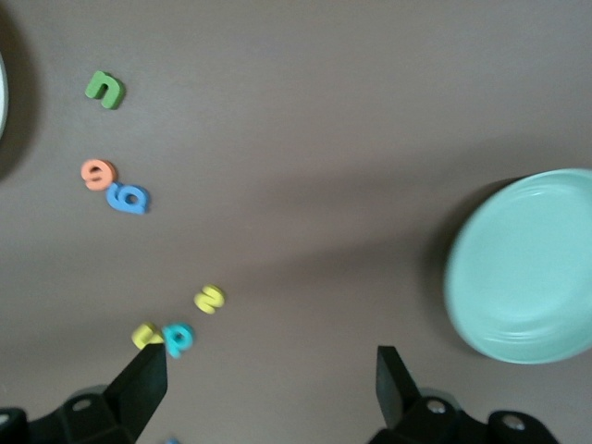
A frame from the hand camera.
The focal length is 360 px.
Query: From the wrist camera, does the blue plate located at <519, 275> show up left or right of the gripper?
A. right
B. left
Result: A
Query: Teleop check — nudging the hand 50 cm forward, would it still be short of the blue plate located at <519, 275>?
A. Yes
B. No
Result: B
